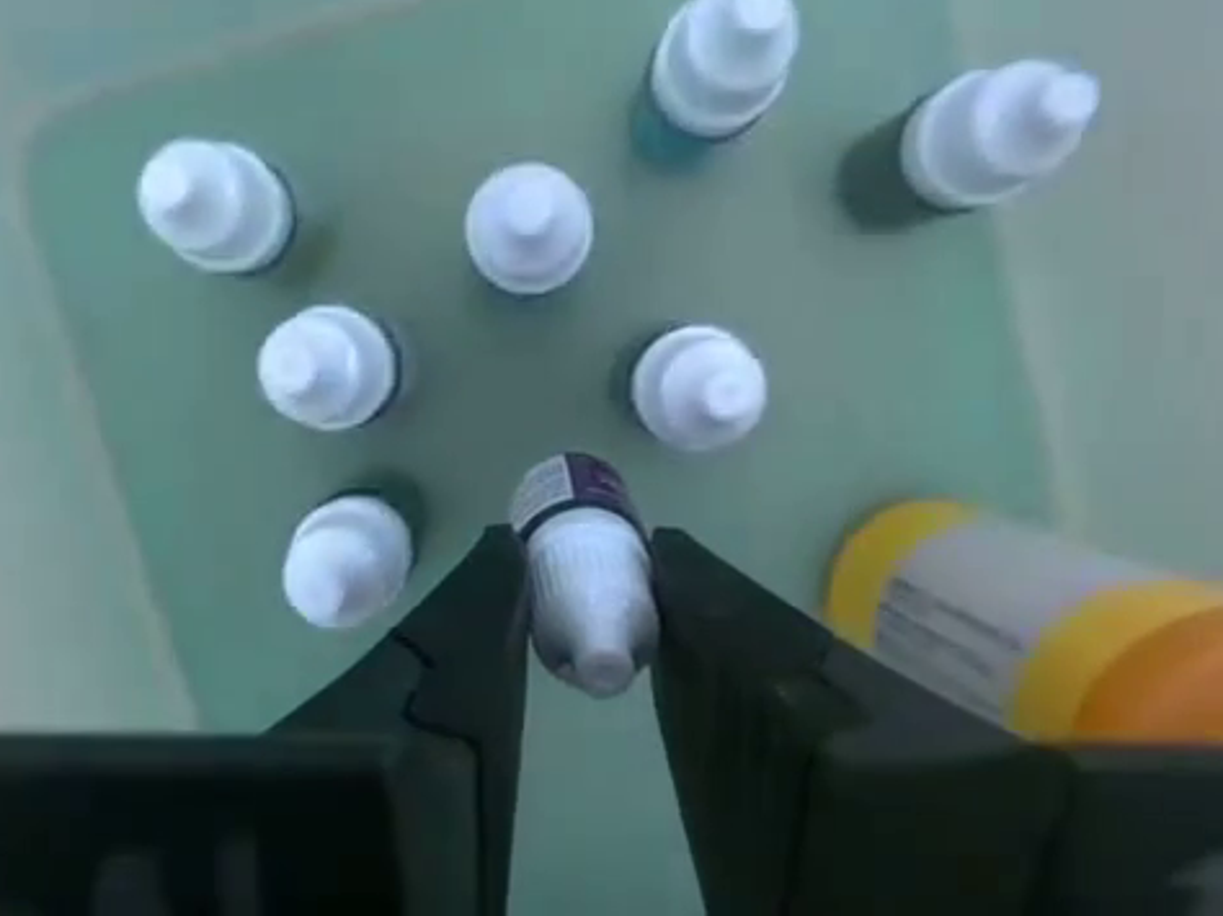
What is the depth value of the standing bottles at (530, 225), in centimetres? 12.6 centimetres
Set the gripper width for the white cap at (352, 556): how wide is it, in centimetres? 2.0 centimetres
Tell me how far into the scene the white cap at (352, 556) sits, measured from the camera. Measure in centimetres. 12.8 centimetres
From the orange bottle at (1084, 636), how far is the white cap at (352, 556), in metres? 0.105 metres
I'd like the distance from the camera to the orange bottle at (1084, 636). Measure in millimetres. 115 millimetres
